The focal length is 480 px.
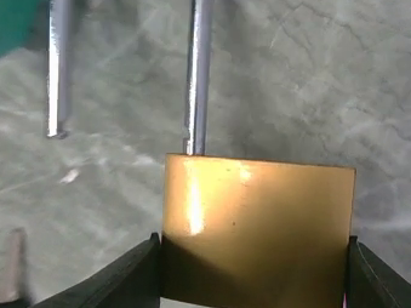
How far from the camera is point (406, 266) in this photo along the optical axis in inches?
7.03

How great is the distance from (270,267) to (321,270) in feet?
0.05

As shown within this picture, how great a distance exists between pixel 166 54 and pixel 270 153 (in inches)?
1.94

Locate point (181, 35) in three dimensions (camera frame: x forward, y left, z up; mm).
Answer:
(163, 8, 39)

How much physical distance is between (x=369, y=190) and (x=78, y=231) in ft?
0.39

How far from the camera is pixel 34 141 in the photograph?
0.19m

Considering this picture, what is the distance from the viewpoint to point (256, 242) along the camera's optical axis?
136mm

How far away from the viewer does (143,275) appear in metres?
0.12

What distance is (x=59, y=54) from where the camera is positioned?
17.0 cm

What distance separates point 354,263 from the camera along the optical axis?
11.8 centimetres

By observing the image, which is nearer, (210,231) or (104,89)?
(210,231)

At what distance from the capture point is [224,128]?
173 millimetres

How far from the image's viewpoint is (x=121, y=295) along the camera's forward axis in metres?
0.11

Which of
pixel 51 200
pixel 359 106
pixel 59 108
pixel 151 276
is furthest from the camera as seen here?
pixel 51 200

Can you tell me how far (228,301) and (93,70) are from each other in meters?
0.09

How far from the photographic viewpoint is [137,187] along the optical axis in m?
0.19

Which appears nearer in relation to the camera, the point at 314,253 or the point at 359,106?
the point at 314,253

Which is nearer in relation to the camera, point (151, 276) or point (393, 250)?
point (151, 276)

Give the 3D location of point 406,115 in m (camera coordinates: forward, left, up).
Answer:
(0.156, -0.068, 0.013)

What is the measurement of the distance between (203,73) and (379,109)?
0.200ft

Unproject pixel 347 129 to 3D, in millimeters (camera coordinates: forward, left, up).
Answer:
(163, -49, 9)

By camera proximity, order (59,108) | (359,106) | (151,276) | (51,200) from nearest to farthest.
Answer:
(151,276)
(359,106)
(59,108)
(51,200)

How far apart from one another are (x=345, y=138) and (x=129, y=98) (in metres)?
0.08
